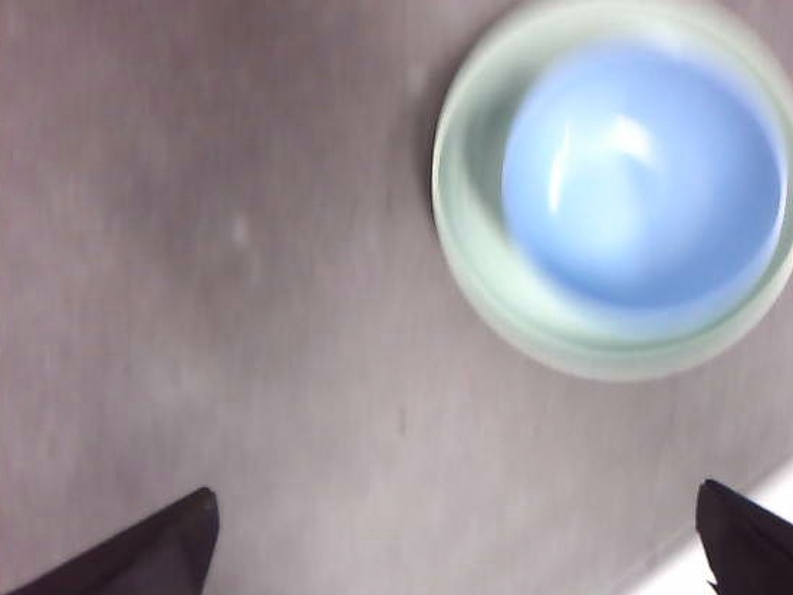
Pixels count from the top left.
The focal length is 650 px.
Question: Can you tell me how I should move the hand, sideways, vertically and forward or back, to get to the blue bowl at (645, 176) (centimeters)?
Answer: 10.2 cm right, 3.2 cm up and 26.8 cm forward, relative to the hand.

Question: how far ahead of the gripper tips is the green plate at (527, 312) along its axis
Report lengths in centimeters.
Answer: 23.1 cm along the approach axis.

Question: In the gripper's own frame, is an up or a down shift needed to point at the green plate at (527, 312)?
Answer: To aim directly at the green plate at (527, 312), the end effector must shift, in its own frame, down.

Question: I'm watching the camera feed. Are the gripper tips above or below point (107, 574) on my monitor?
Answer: In the picture, the gripper tips are above point (107, 574).

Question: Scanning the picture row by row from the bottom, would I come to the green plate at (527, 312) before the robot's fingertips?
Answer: No.

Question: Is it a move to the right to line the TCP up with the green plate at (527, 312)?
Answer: Yes.

